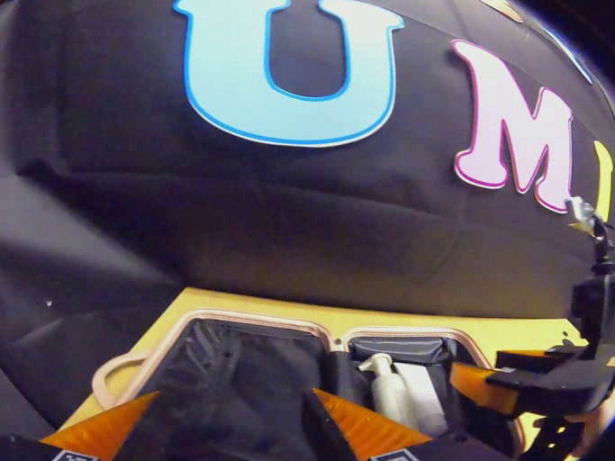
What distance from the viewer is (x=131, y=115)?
30.7cm

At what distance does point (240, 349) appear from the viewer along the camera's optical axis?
35.1cm

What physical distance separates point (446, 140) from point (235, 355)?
45.7 centimetres

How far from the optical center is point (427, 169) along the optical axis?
0.40 m

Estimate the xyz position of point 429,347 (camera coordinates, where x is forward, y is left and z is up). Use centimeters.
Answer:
(39.9, -20.8, -19.7)

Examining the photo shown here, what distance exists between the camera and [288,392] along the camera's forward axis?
0.29 m

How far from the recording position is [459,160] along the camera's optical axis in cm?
38.5

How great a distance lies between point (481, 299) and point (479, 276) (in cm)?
6.9

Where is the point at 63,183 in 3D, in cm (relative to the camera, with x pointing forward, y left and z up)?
(33.9, 38.3, 10.5)

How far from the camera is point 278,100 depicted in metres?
0.33

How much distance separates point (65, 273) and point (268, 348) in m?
0.39

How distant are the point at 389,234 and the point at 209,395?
35.8 centimetres

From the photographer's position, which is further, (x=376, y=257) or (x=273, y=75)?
(x=376, y=257)

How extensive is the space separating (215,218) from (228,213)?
2.2cm

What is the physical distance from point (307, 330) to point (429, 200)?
290 mm

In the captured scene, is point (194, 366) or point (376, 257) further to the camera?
point (376, 257)

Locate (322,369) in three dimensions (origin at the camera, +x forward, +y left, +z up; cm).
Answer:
(33.2, -2.9, -19.9)

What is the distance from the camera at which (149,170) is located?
35.4cm

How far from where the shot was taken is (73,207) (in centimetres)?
36.4

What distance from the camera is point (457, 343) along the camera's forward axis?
1.307 feet

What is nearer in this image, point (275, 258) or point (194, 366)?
point (194, 366)
